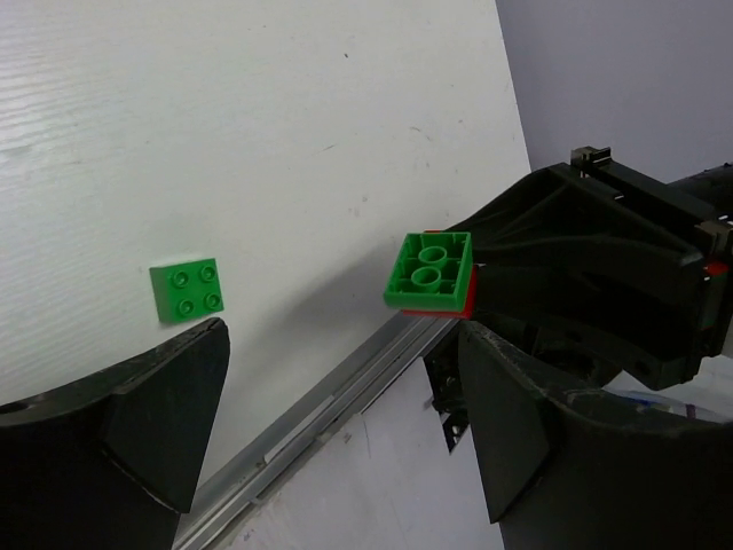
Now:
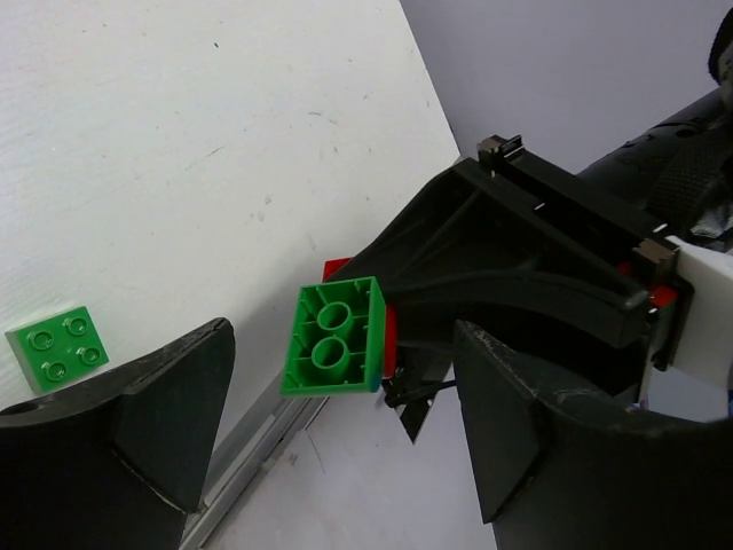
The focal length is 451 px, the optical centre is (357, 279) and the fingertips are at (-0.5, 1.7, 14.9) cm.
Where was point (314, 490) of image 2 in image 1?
[359, 472]
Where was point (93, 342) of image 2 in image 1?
[216, 289]
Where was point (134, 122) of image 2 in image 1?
[272, 111]
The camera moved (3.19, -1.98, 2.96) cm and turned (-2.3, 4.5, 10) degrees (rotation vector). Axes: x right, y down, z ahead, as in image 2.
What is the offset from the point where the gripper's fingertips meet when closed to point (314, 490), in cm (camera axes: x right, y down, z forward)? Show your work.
Match in image 1: (359, 472)
Lens distortion: small
With the camera's turn undone = (359, 472) rotated by (2.3, -4.5, -10) degrees = (355, 451)
Disparity in x = 355 - 314 = 41 px
Pixels from centre = 355 - 357 = -2 px
Depth = (focal length * move right - pixels from centre * move ahead) / disparity = (451 * 3.19 - (-2) * 2.96) / 41 = (1438.69 - (-5.92)) / 41 = 1444.61 / 41 = 35.2 cm
Right of the camera = (x - centre x) * depth / focal length = (314 - 357) * 35.2 / 451 = -3.4 cm
Down from the camera = (y - centre y) * depth / focal length = (490 - 279) * 35.2 / 451 = 16.5 cm
From the fingertips = (right, down, depth) - fingertips = (-3.4, 16.5, 35.2) - (-0.5, 1.7, 14.9) = (-2.9, 14.8, 20.3) cm
Between the fingers? no
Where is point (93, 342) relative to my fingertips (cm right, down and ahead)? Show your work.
Match in image 1: (216, 289)
Lens distortion: small
With the camera's turn undone = (216, 289) rotated by (2.3, -4.5, -10) degrees = (179, 299)
Disparity in x = 179 - 93 = 86 px
Pixels from centre = 179 - 357 = -178 px
Depth = (focal length * move right - pixels from centre * move ahead) / disparity = (451 * 3.19 - (-178) * 2.96) / 86 = (1438.69 - (-526.88)) / 86 = 1965.57 / 86 = 22.9 cm
Right of the camera ~ -13.6 cm
Down from the camera ~ 3.2 cm
From the fingertips = (right, down, depth) - fingertips = (-13.6, 3.2, 22.9) - (-0.5, 1.7, 14.9) = (-13.1, 1.5, 8.0) cm
Between the fingers? no
